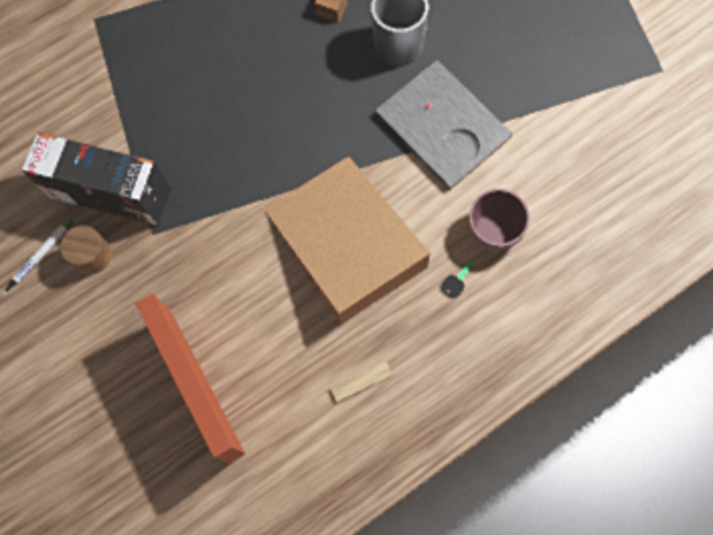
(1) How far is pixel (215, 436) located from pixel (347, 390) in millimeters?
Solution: 163 millimeters.
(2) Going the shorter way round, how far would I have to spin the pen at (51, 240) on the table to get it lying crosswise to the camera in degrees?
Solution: 52 deg.
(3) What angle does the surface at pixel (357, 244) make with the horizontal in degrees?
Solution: 20 deg.
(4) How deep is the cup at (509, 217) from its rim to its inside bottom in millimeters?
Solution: 45 millimeters.
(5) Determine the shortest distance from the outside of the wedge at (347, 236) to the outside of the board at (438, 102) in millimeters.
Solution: 60 millimeters.
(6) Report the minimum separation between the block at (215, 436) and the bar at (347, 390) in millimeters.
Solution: 111 millimeters.
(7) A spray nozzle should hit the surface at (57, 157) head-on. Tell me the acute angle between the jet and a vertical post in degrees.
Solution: 0 deg.
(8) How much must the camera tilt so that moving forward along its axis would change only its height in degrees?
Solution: 15 deg.
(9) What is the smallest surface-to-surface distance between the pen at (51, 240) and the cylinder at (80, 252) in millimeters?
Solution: 20 millimeters.
